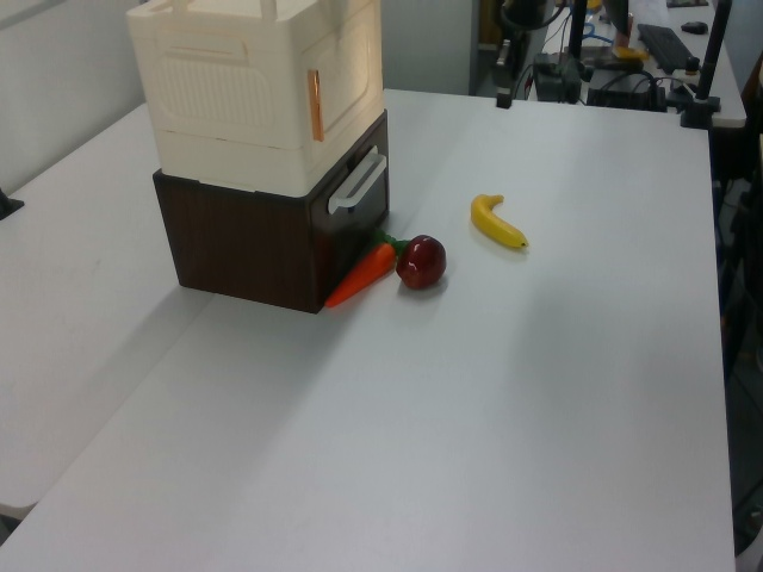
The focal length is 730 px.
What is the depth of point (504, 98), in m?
1.062
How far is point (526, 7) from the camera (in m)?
0.950
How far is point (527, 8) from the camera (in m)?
0.951
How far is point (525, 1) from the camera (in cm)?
94.4
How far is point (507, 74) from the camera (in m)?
0.995
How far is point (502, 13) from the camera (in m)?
0.966
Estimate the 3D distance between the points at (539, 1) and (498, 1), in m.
0.053
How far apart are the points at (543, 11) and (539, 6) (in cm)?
1.2
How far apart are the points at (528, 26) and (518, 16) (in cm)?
2.2
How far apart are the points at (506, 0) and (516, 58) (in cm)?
9.0
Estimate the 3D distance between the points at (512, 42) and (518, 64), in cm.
4.7
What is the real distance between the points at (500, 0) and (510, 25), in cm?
3.5
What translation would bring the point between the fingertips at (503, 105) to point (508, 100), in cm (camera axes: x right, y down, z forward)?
0.5, -0.3, -1.4
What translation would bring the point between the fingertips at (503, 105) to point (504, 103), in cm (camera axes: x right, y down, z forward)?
-0.1, 0.1, -1.7
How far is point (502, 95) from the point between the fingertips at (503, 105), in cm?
2.5
